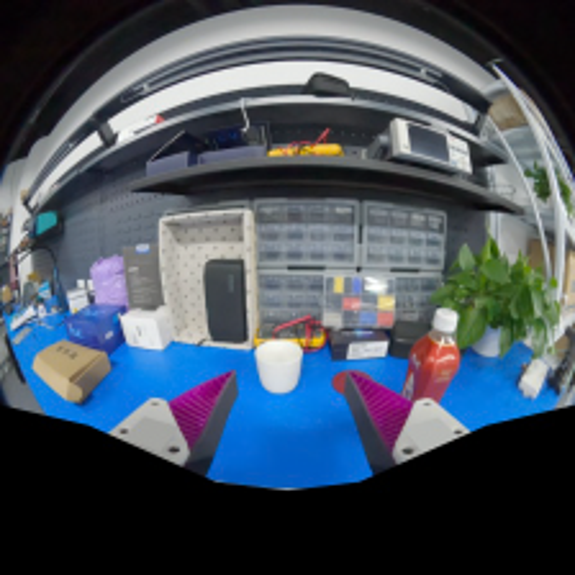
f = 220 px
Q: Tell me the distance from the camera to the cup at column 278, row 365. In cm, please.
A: 36.4 cm
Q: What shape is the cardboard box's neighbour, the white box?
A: The white box is roughly cube-shaped.
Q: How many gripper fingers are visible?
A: There are two gripper fingers.
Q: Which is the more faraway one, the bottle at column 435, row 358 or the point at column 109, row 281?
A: the point at column 109, row 281
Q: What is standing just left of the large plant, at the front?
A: It is a bottle of red liquid with a white cap.
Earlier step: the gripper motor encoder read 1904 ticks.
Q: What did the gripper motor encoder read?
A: The gripper motor encoder read 1904 ticks.
